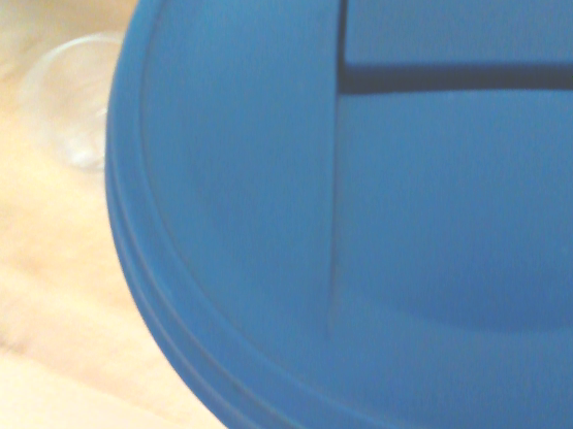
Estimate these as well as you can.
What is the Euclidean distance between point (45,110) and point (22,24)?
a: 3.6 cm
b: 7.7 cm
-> b: 7.7 cm
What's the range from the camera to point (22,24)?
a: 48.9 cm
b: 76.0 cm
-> a: 48.9 cm
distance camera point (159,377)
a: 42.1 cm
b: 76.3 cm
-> a: 42.1 cm
